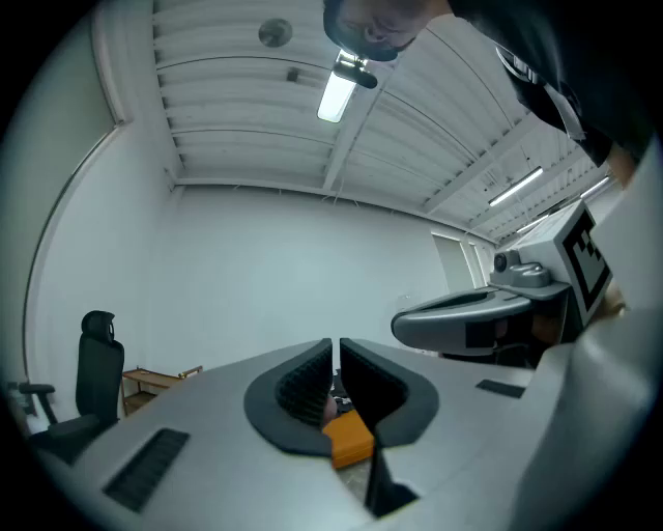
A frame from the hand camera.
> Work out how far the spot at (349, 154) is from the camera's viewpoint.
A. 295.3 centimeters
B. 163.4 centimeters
B. 163.4 centimeters
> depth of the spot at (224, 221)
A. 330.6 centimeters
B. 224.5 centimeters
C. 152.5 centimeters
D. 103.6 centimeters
C. 152.5 centimeters
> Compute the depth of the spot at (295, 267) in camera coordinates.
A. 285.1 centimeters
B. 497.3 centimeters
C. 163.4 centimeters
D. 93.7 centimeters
C. 163.4 centimeters
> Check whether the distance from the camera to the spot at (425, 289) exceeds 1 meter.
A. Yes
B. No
A. Yes
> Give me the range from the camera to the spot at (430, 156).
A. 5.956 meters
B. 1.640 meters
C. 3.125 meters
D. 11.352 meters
B. 1.640 meters
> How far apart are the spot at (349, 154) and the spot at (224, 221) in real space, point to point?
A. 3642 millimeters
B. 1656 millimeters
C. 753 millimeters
B. 1656 millimeters
